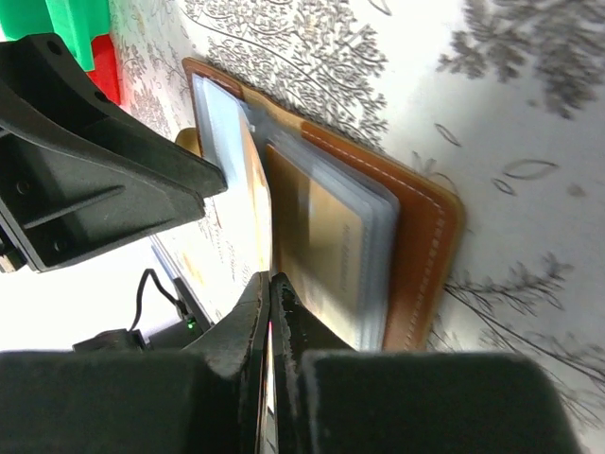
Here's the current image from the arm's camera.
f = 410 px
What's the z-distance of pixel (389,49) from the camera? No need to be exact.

About 9 centimeters.

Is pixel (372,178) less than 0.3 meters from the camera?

Yes.

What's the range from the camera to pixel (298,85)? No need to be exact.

About 13 centimeters.

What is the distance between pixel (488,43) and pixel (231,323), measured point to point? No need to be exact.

About 8 centimeters.

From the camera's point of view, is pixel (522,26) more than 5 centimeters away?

Yes.

